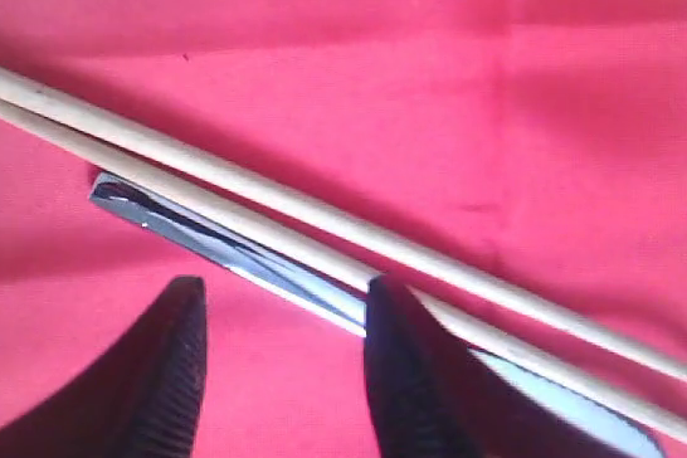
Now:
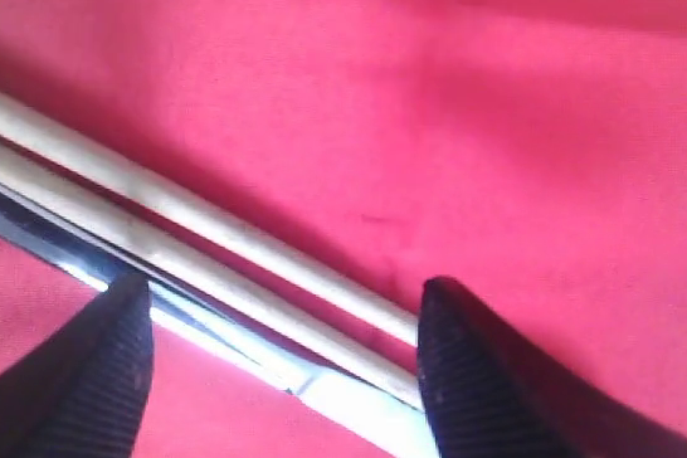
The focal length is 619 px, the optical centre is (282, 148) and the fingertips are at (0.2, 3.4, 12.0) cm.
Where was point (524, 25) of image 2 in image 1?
[571, 32]
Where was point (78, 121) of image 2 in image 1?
[234, 155]
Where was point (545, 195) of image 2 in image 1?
[618, 170]
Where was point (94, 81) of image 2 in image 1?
[244, 124]
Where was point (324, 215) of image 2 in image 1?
[431, 209]
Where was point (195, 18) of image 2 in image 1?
[313, 68]
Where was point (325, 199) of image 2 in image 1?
[429, 195]
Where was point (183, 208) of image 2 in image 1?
[317, 214]
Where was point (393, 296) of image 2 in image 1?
[499, 272]
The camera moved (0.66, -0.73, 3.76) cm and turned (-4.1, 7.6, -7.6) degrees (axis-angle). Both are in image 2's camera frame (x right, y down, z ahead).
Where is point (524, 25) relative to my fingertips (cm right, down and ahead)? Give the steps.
Match in image 1: (571, 32)
Lens distortion: small
Corrected for the turn = (571, 32) rotated by (4.1, -7.6, 7.6) degrees = (494, 26)
Disparity in x = 494 - 524 = -30 px
Pixels from centre = 494 - 282 = 212 px
Depth = (focal length * move right - pixels from centre * move ahead) / disparity = (619 * 0.66 - 212 * 3.76) / (-30) = (408.54 - 797.12) / (-30) = -388.58 / (-30) = 13.0 cm
Right of the camera = (x - centre x) * depth / focal length = (524 - 282) * 13.0 / 619 = 5.1 cm
Down from the camera = (y - centre y) * depth / focal length = (25 - 148) * 13.0 / 619 = -2.6 cm
Offset = (right, down, depth) - fingertips = (5.1, -2.6, 13.0) - (0.2, 3.4, 12.0) = (4.9, -6.0, 1.0) cm
Between the fingers? no
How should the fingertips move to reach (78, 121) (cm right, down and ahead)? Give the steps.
Match in image 1: (234, 155)
Lens distortion: small
Corrected for the turn = (234, 155) rotated by (4.1, -7.6, 7.6) degrees = (153, 98)
Disparity in x = 153 - 78 = 75 px
Pixels from centre = 153 - 282 = -129 px
Depth = (focal length * move right - pixels from centre * move ahead) / disparity = (619 * 0.66 - (-129) * 3.76) / 75 = (408.54 - (-485.04)) / 75 = 893.58 / 75 = 11.9 cm
Right of the camera = (x - centre x) * depth / focal length = (78 - 282) * 11.9 / 619 = -3.9 cm
Down from the camera = (y - centre y) * depth / focal length = (121 - 148) * 11.9 / 619 = -0.5 cm
Offset = (right, down, depth) - fingertips = (-3.9, -0.5, 11.9) - (0.2, 3.4, 12.0) = (-4.1, -3.9, -0.1) cm
Between the fingers? no
